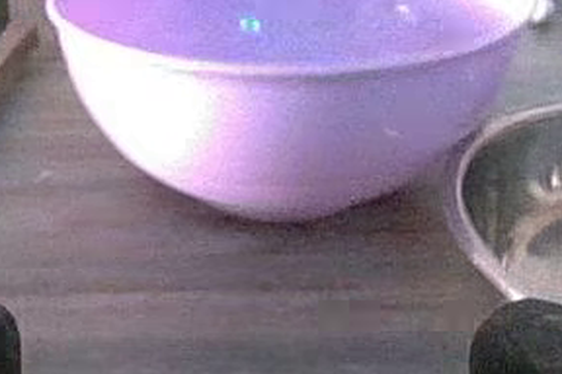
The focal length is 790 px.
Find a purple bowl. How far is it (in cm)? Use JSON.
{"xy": [281, 74], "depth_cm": 17.5}
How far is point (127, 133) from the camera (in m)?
0.21
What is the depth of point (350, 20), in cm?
27.8
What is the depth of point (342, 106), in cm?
18.2
